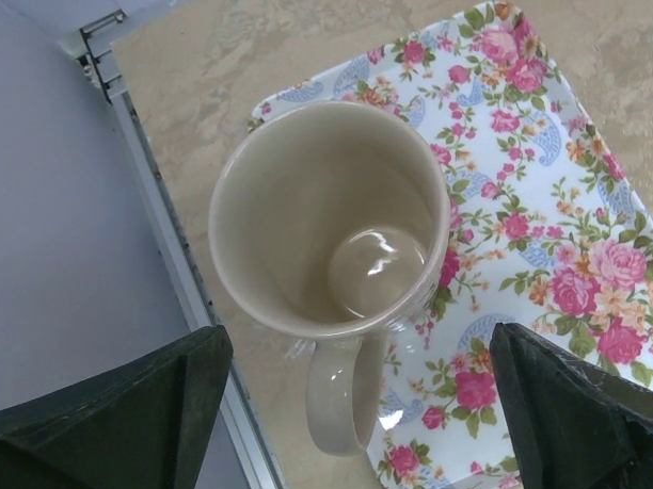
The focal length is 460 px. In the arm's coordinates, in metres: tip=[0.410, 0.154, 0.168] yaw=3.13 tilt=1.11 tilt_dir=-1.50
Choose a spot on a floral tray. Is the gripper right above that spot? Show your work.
Floral tray: at (562, 261)
Spot straight below the gripper: (368, 341)
Gap right in the picture ≈ 0.098 m
Gap up in the picture ≈ 0.062 m
Picture right, in the arm's axes = (cos(yaw), sin(yaw)) = (cos(3.13), sin(3.13)) = (-1.000, 0.012)
Picture up, in the arm's axes = (-sin(yaw), cos(yaw)) = (-0.012, -1.000)
Move = gap right × picture right + gap up × picture up = 0.098 × (-1.000, 0.012) + 0.062 × (-0.012, -1.000) = (-0.099, -0.061) m
Goal = tip + move = (0.410, 0.154) + (-0.099, -0.061) = (0.311, 0.093) m
Length of the move = √((-0.099)² + (-0.061)²) = 0.116 m
Lined up (within 0.02 m)? 0.116 ≥ 0.02, so no
